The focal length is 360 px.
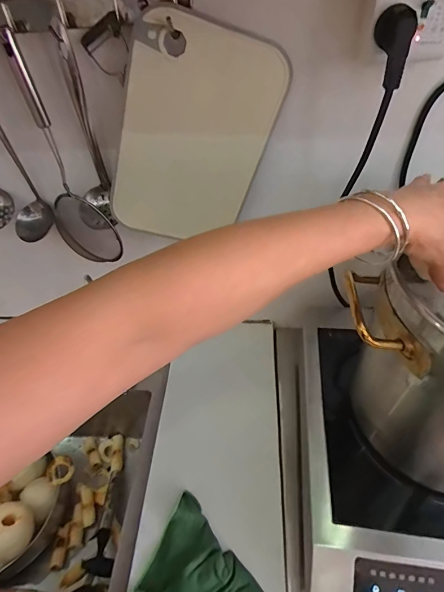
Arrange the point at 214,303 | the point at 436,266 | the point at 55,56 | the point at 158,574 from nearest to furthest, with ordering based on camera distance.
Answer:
the point at 214,303, the point at 436,266, the point at 55,56, the point at 158,574

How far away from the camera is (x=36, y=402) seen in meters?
0.18

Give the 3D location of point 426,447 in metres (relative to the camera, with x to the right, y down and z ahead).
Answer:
(0.262, 0.194, 0.470)

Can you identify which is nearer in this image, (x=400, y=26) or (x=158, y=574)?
(x=400, y=26)

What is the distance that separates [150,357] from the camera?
0.23 metres

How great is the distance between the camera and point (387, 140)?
495 millimetres

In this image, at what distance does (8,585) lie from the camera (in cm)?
61.5

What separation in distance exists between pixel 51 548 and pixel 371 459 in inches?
23.13

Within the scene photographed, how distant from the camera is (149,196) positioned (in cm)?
51.6

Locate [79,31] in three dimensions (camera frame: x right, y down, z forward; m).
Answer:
(-0.172, -0.319, 0.419)

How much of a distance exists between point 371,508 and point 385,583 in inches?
9.65

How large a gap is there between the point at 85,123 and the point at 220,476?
607mm

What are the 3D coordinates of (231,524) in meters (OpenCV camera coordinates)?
(0.014, 0.370, 0.592)

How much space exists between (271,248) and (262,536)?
53.4cm

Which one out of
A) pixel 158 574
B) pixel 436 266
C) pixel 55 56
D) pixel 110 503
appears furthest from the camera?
pixel 110 503

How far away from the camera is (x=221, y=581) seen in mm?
471

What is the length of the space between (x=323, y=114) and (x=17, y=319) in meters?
0.46

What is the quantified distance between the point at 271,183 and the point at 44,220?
38.5cm

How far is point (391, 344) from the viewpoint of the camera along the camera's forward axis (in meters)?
0.36

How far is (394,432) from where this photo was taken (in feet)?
1.67

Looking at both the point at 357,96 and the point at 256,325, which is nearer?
the point at 357,96

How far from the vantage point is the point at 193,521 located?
0.52 meters

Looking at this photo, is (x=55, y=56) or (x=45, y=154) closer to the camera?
(x=55, y=56)
